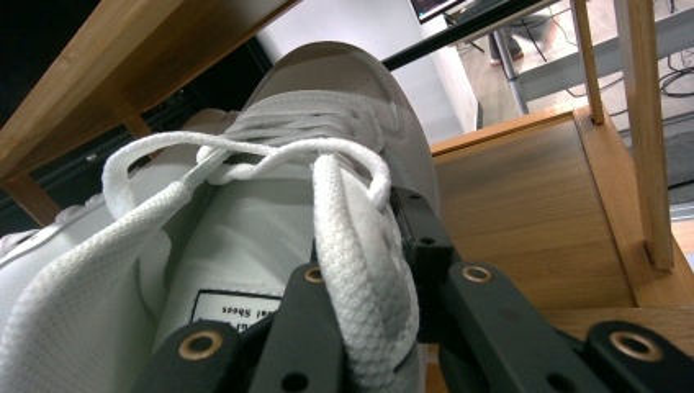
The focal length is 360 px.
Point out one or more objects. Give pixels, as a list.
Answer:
- white label [233, 310]

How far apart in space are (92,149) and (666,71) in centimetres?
250.1

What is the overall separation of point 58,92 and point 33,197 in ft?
0.810

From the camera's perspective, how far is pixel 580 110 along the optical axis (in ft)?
0.874

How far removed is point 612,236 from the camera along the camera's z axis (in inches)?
6.65

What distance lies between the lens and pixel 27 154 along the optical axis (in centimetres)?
23.5

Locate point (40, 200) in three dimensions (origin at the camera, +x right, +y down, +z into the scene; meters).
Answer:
(-0.288, 0.004, 0.332)

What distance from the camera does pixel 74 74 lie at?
0.140 metres

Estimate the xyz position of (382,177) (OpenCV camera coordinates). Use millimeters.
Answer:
(11, -6, 110)

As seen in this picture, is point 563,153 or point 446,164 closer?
point 563,153

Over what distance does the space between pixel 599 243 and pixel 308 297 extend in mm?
164

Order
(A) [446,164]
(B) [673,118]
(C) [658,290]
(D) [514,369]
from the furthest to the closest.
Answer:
(B) [673,118], (A) [446,164], (C) [658,290], (D) [514,369]

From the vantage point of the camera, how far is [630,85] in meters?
0.119

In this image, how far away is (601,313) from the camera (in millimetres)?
140

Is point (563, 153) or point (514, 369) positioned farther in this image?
point (563, 153)

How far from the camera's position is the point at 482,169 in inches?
10.83

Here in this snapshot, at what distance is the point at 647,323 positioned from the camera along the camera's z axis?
5.09 inches

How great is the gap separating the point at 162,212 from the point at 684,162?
1.606 m
